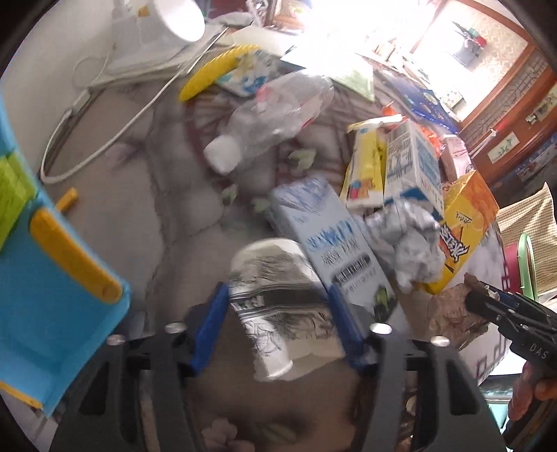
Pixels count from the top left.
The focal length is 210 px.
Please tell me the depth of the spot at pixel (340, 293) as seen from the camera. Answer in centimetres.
10.3 cm

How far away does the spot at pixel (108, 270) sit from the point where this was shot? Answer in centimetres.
11.0 cm

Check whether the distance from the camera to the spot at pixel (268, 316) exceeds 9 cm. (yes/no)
yes

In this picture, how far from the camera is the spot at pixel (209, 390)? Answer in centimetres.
12.2 cm

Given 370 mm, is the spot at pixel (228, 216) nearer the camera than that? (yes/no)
yes

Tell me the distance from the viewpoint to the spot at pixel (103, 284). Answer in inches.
4.1 in

